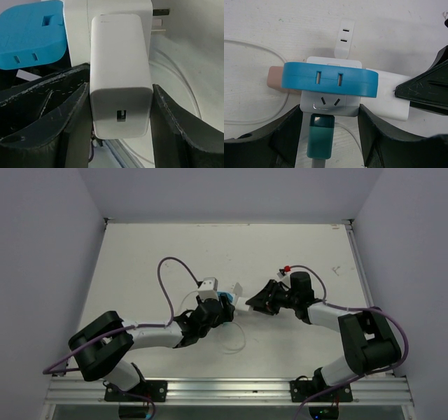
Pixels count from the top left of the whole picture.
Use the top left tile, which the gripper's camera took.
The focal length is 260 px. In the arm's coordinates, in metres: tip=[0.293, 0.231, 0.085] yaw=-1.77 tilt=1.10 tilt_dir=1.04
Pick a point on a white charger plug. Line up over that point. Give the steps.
White charger plug: pixel (119, 74)
Going straight down, the gripper lands at: (220, 54)
Offset right in the picture: about 0.010 m, ignoring height (the point only appears left of the landing spot because of the viewpoint)
Offset up in the picture: about 0.019 m, ignoring height (the point only appears below the landing spot because of the viewpoint)
Picture right, in the arm's axes = (cos(yaw), sin(yaw)) = (cos(-1.77), sin(-1.77)) = (-0.198, -0.980)
Picture up, in the arm's axes = (-sin(yaw), cos(yaw)) = (0.980, -0.198)
Move = offset right * picture right + offset up * picture up = 0.010 * (-0.198, -0.980) + 0.019 * (0.980, -0.198) = (0.017, -0.014) m
Goal = tip + move = (0.293, 0.231) + (0.017, -0.014) = (0.310, 0.217) m
Distance to move = sqrt(0.017^2 + (-0.014)^2) = 0.022 m
Lined up before the move (within 0.02 m)? 0.022 >= 0.02, so no
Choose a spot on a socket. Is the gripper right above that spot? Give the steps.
Socket: pixel (107, 4)
Going straight down, the gripper lands at: (220, 54)
Offset right in the picture: about -0.040 m
Offset up in the picture: about 0.035 m
Picture right, in the arm's axes = (cos(yaw), sin(yaw)) = (cos(-1.77), sin(-1.77)) = (-0.198, -0.980)
Picture up, in the arm's axes = (-sin(yaw), cos(yaw)) = (0.980, -0.198)
Move = offset right * picture right + offset up * picture up = -0.040 * (-0.198, -0.980) + 0.035 * (0.980, -0.198) = (0.042, 0.032) m
Goal = tip + move = (0.293, 0.231) + (0.042, 0.032) = (0.335, 0.263) m
Distance to move = sqrt(0.042^2 + 0.032^2) = 0.053 m
Lined up (within 0.02 m)? 0.053 >= 0.02, so no
